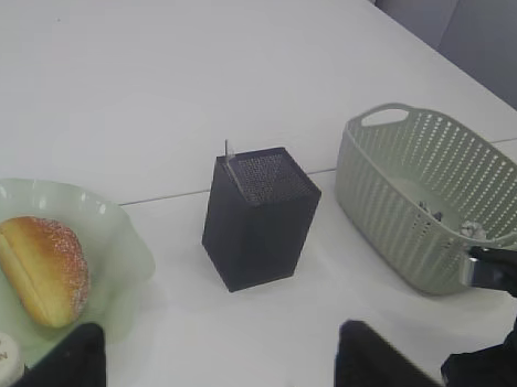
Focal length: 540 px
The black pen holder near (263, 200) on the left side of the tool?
no
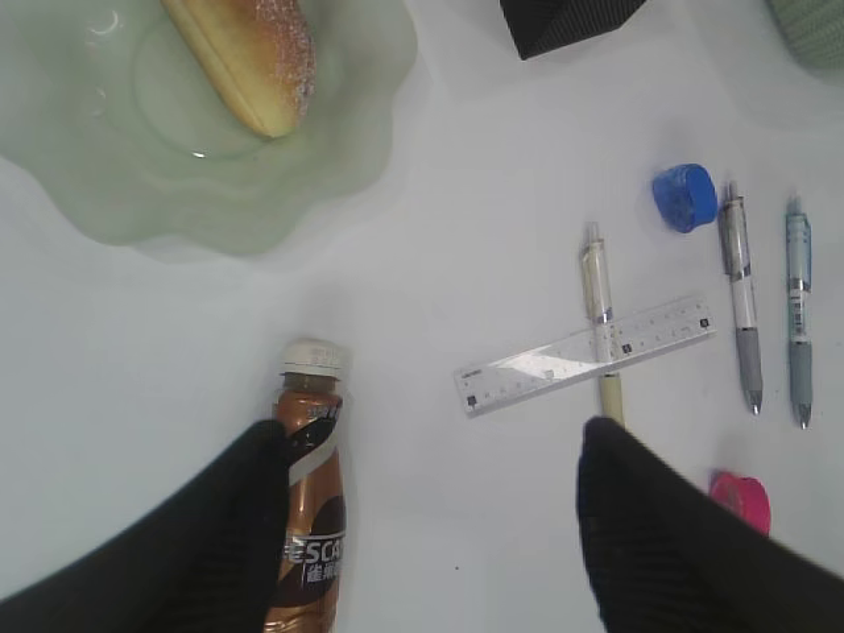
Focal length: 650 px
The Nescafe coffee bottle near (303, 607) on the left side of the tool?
yes
